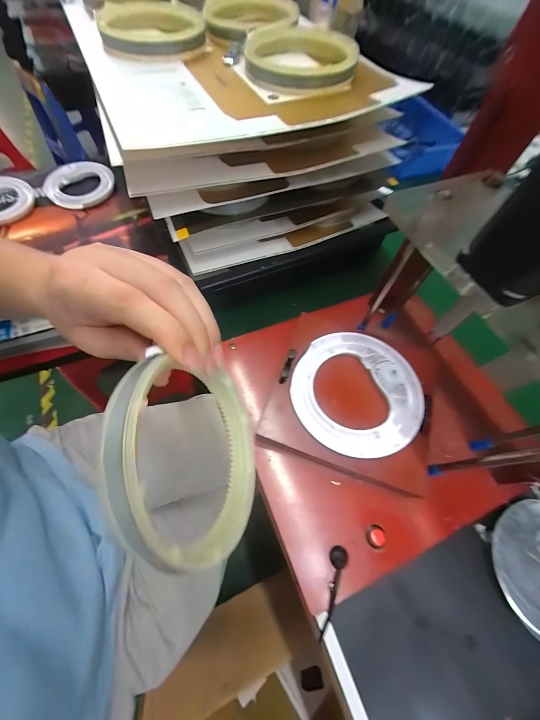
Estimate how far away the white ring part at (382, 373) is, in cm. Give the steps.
Endpoints: (290, 395), (424, 396)
Real span ~ 14.0 cm
Apparent span = sqrt((424 - 290)**2 + (396 - 395)**2) = 134 px
Focal length ~ 270 px
Distance = focal length * real span / apparent span = 270 * 14.0 / 134 = 28.2 cm
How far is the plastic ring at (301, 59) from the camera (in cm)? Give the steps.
Endpoints: (243, 56), (358, 56)
Real span ~ 12.8 cm
Apparent span = 358 - 243 = 115 px
Distance = focal length * real span / apparent span = 270 * 12.8 / 115 = 30.1 cm
